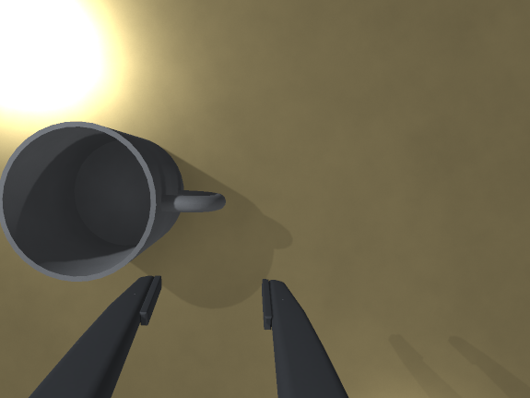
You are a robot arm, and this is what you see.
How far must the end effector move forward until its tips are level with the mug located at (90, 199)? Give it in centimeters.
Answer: 15.7
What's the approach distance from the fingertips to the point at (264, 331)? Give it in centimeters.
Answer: 12.8
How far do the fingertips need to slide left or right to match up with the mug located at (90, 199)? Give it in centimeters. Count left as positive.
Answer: +11.3
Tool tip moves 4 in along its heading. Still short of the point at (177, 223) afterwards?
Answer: yes
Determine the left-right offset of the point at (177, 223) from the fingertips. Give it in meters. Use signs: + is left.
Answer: +0.044
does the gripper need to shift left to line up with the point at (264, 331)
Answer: no
